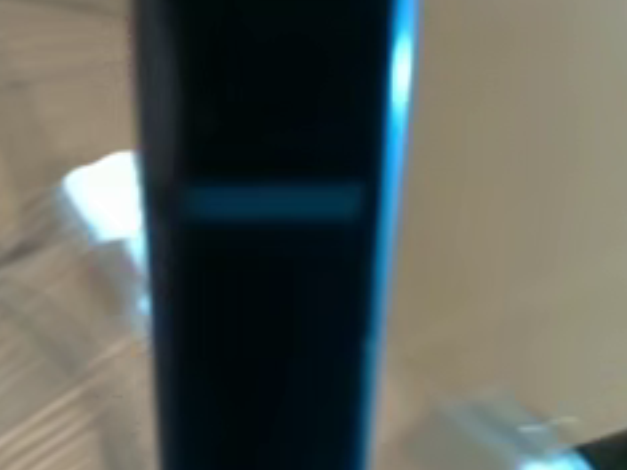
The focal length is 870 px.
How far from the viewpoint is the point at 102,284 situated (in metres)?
0.634

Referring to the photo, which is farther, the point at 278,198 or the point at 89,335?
the point at 89,335

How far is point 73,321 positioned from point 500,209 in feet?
1.778

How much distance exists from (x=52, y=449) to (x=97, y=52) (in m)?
0.396

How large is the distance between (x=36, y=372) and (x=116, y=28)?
0.405 meters

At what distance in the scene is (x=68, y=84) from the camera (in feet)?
2.357

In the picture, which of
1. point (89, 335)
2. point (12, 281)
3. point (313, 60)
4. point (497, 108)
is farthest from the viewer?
point (497, 108)

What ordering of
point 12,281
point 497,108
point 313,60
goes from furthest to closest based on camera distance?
point 497,108 → point 12,281 → point 313,60

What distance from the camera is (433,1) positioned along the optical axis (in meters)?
0.942

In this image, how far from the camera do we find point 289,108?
4.3 centimetres

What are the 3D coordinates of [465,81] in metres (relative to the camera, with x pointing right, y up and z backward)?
(0.159, 0.160, -0.952)

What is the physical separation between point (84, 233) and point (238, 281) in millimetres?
610

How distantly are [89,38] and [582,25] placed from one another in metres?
0.484

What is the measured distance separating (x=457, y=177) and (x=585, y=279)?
0.587ft

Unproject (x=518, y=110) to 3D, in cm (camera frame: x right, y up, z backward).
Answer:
(21.4, 12.8, -94.4)

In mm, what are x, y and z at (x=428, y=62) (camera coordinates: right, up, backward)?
(120, 181, -959)

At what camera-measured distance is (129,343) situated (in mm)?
631

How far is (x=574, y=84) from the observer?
0.923 m

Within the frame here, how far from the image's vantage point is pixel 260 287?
1.81 inches

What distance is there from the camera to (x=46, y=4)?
2.448ft

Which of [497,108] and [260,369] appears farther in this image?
[497,108]

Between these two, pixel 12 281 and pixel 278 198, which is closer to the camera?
pixel 278 198

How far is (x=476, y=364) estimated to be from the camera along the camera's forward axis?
3.390 feet
